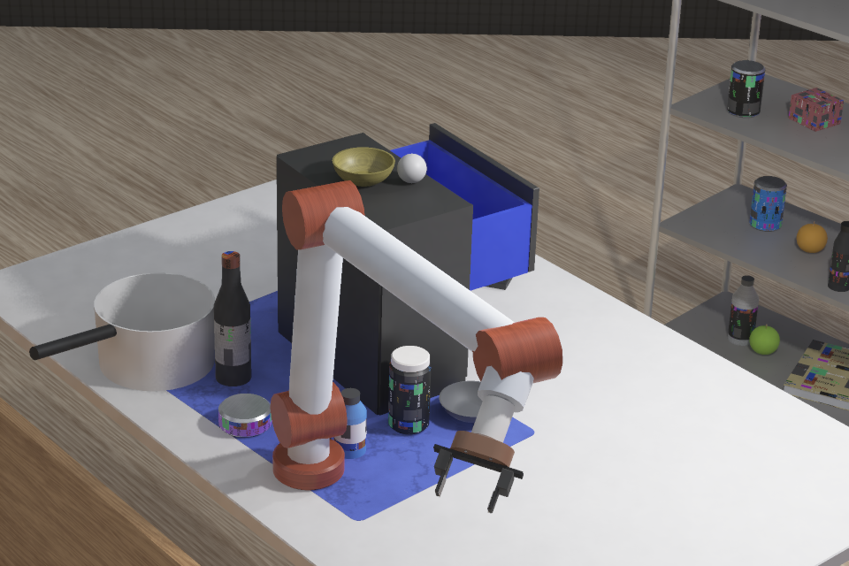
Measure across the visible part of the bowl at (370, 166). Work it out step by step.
Real size ≈ 9.8 cm
Edge pixels: (333, 166), (393, 166)
Size in the image = 393 − 333 = 60 px
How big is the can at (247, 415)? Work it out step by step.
Real size ≈ 8.3 cm
Edge pixels: (218, 415), (271, 415)
Size in the image = 271 − 218 = 53 px
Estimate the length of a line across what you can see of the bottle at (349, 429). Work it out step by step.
Real size ≈ 11.4 cm
Edge pixels: (349, 458), (351, 388)
Size in the image = √((351 − 349)² + (458 − 388)²) = 70 px
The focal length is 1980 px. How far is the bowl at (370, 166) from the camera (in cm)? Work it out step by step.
Depth = focal length × real size / size in the image = 1980 × 9.8 / 60 = 323.4 cm
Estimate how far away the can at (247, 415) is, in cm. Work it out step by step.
Depth = focal length × real size / size in the image = 1980 × 8.3 / 53 = 310.1 cm
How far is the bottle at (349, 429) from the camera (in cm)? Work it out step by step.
Depth = focal length × real size / size in the image = 1980 × 11.4 / 70 = 322.5 cm
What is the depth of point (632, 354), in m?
3.420
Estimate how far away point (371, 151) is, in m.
3.241
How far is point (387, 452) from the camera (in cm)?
313.3
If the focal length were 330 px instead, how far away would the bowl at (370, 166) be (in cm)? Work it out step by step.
Depth = focal length × real size / size in the image = 330 × 9.8 / 60 = 53.9 cm
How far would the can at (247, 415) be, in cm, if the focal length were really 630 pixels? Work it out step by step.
Depth = focal length × real size / size in the image = 630 × 8.3 / 53 = 98.7 cm
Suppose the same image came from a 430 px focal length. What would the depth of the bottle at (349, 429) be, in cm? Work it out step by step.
Depth = focal length × real size / size in the image = 430 × 11.4 / 70 = 70.0 cm
